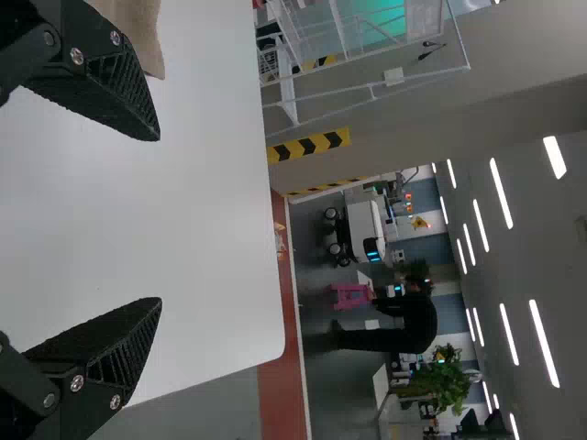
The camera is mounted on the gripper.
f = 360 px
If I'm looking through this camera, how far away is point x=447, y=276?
11.58 meters
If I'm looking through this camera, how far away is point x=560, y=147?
3.68 meters
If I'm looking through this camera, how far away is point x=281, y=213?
3.30 meters
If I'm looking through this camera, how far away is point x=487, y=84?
2.21 meters
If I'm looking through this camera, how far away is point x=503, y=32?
2.25 meters
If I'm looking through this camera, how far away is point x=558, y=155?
3.68 meters
